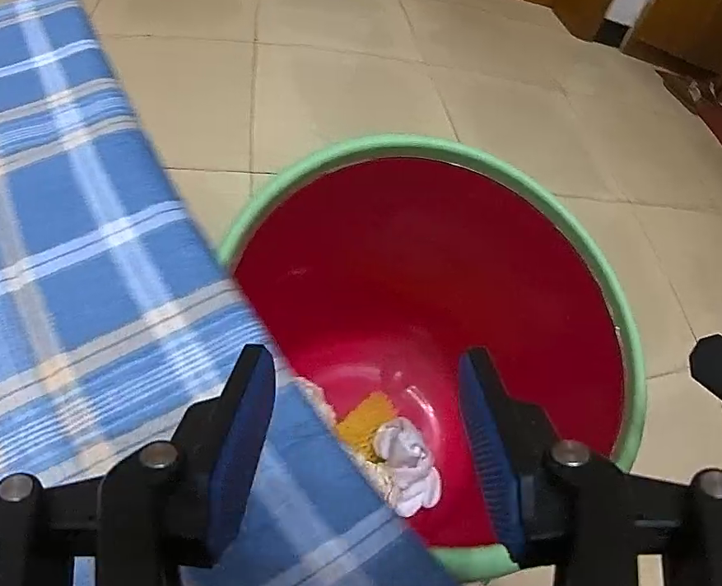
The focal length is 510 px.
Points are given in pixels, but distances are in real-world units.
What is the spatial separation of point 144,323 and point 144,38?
1268 millimetres

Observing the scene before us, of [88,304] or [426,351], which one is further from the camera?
[426,351]

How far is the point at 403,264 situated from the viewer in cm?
37.6

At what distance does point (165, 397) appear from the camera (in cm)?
16.6

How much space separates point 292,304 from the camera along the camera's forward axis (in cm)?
37.5

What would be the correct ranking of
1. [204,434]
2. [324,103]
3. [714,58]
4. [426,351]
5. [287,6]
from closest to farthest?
[204,434]
[426,351]
[324,103]
[287,6]
[714,58]

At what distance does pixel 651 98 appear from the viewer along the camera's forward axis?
66.95 inches

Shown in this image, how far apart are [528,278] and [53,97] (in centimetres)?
32.1

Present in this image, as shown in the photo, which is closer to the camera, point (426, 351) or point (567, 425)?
point (567, 425)

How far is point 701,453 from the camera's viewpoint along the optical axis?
85.1cm

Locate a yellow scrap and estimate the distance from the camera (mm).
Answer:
[365, 417], 437 mm

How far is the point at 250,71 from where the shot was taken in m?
1.149

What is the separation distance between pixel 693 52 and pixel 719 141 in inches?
21.75

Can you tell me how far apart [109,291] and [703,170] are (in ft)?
6.320

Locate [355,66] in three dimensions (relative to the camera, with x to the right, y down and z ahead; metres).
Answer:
(-0.017, -0.602, 1.256)

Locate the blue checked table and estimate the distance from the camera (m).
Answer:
[8, 177], 0.193 m

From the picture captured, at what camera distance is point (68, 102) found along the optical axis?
0.740 ft

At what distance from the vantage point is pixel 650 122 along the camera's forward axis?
5.158 feet

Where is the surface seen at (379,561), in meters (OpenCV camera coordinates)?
(0.006, 0.090, 0.152)
